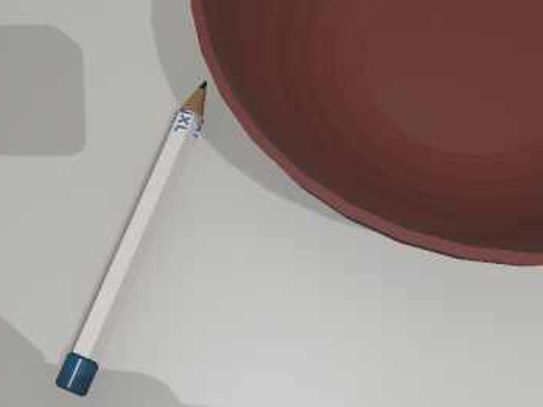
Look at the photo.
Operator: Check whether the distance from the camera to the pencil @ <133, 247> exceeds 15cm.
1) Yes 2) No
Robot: 1)
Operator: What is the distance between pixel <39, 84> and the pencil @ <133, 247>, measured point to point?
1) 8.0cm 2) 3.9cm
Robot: 1)
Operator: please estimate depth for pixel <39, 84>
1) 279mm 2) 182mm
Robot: 1)
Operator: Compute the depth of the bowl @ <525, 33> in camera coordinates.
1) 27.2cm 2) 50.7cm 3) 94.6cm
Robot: 1)
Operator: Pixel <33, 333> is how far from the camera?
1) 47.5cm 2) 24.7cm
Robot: 2)
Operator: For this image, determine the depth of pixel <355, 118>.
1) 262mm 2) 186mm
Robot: 1)
